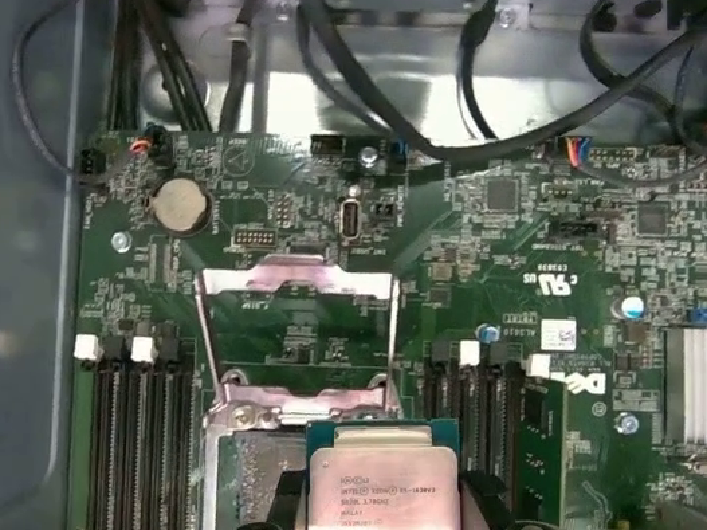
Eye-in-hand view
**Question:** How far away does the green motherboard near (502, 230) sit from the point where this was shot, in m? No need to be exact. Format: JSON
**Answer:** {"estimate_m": 0.21}

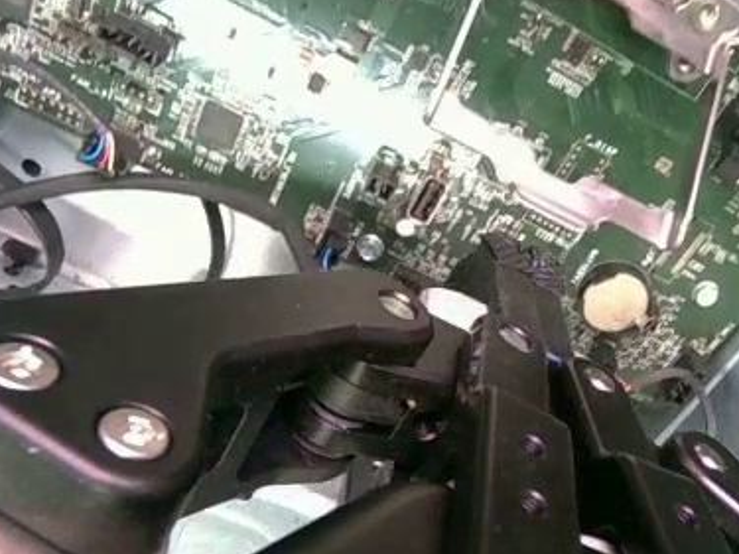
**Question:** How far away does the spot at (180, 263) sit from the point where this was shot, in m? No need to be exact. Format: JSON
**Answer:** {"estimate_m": 0.26}

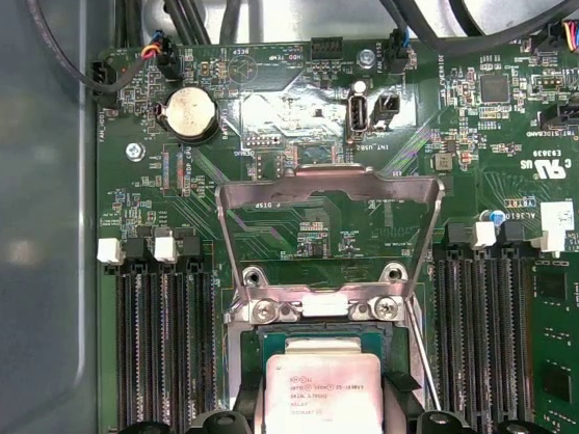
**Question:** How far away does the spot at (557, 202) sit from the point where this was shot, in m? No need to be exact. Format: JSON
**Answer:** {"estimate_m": 0.16}

